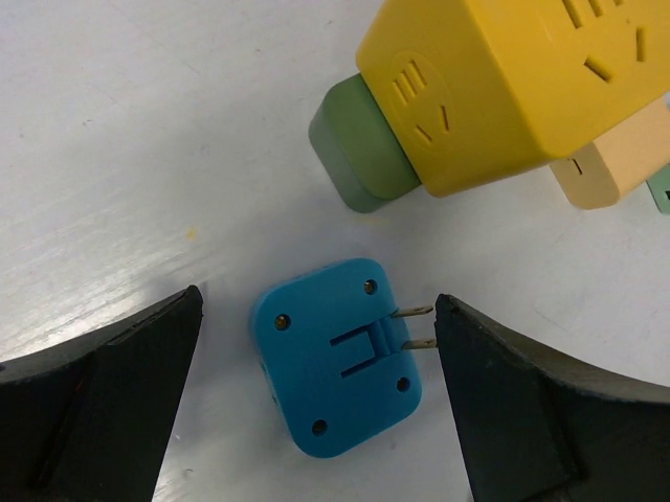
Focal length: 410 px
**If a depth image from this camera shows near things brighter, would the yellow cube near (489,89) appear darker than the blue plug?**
No

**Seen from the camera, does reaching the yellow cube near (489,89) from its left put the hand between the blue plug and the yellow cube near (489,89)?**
Yes

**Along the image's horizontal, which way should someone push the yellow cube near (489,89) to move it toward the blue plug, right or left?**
Left

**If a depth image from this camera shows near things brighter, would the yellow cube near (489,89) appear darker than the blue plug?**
No

